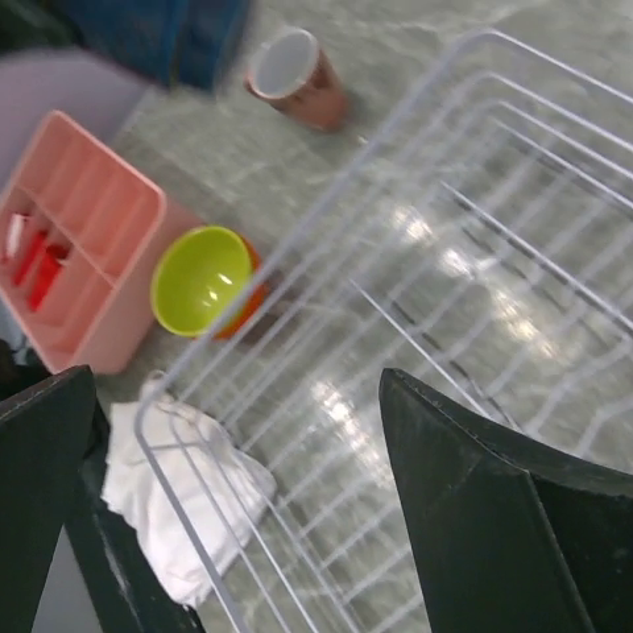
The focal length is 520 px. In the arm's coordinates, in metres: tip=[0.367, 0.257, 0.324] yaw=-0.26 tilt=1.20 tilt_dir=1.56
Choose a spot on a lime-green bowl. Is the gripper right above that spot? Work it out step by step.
Lime-green bowl: pixel (206, 269)
Spot straight below the gripper: (469, 422)
Gap right in the image ≈ -0.235 m
Gap up in the image ≈ 0.159 m
Image right, in the arm's axes = (cos(yaw), sin(yaw)) = (cos(-0.26), sin(-0.26)) = (0.966, -0.257)
Image up, in the arm's axes = (-sin(yaw), cos(yaw)) = (0.257, 0.966)
Move = gap right · image right + gap up · image up = -0.235 · (0.966, -0.257) + 0.159 · (0.257, 0.966) = (-0.186, 0.214) m
Goal = tip + move = (0.367, 0.257) + (-0.186, 0.214) = (0.181, 0.471) m
Distance to move = √((-0.186)² + 0.214²) = 0.284 m
Lined up (within 0.02 m)? 0.284 ≥ 0.02, so no
